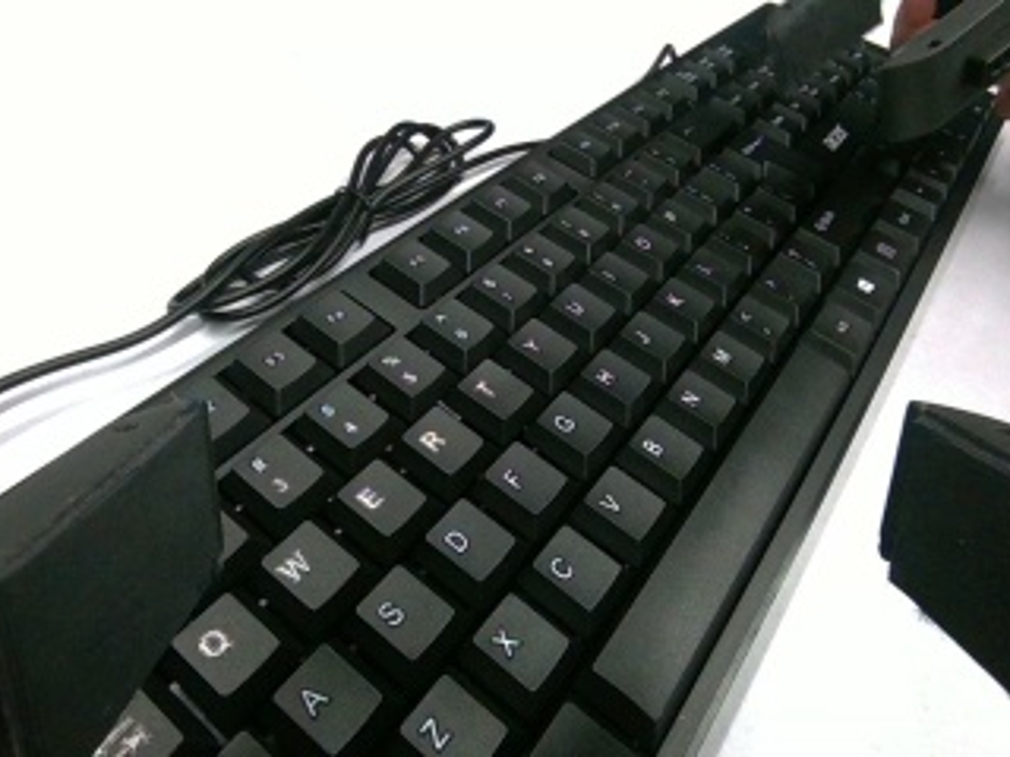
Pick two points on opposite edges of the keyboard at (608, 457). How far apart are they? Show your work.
True size ≈ 13.1 cm
Edges: (285, 306), (797, 545)
Apparent size = √((797 - 285)² + (545 - 306)²) = 565 px
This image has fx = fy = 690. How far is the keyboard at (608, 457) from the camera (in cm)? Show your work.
Depth = focal length · true size / apparent size = 690 · 13.1 / 565 = 16.0 cm
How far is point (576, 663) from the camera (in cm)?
12.6
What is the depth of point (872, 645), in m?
0.150
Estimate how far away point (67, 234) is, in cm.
20.3
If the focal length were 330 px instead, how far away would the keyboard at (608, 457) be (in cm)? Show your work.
Depth = focal length · true size / apparent size = 330 · 13.1 / 565 = 7.7 cm
